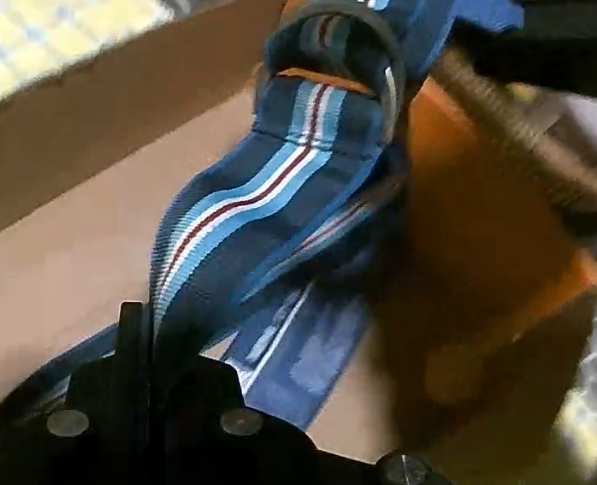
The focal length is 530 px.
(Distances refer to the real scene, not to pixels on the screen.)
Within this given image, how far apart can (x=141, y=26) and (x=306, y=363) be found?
0.809 feet

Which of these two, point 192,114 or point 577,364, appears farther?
point 192,114

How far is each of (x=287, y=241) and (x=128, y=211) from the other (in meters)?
0.172

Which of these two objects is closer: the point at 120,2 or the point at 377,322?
the point at 377,322

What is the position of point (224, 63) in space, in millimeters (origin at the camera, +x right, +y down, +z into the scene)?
(-39, -100, 284)

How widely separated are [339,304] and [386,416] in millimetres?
67

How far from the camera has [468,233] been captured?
11.30 inches

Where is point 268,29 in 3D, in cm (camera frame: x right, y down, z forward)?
(-1.4, -12.1, 28.7)

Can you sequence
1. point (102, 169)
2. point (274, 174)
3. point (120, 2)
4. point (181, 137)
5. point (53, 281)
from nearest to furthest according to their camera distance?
point (274, 174)
point (53, 281)
point (102, 169)
point (181, 137)
point (120, 2)

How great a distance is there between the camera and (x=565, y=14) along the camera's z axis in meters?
0.143

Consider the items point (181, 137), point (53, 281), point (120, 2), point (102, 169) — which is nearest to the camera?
point (53, 281)

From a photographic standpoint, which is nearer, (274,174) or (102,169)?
(274,174)

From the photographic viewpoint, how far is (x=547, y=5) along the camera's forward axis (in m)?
0.145

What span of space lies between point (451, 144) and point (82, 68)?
0.601ft

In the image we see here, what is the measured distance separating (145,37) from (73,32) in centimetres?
13.6

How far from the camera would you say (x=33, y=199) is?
0.240 meters

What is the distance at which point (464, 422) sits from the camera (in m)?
0.270

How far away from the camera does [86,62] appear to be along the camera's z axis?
0.196m

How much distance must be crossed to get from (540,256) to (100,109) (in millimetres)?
235

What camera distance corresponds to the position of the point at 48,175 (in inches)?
9.26

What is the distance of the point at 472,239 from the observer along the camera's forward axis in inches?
11.30

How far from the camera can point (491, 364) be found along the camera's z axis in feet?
0.981

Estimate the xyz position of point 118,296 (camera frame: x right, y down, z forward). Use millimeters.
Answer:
(-87, 27, 248)
